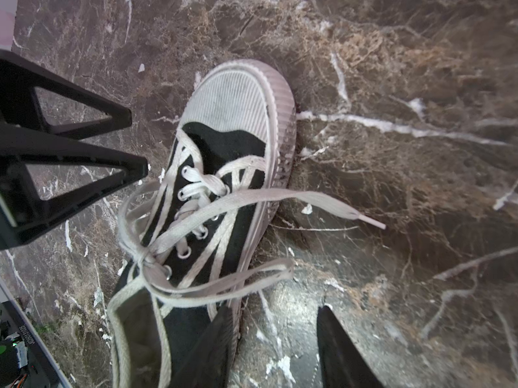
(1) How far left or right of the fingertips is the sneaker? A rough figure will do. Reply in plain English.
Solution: Best guess: 5 centimetres to the left.
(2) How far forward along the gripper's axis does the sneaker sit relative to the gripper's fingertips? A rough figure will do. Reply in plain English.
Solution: About 5 centimetres.
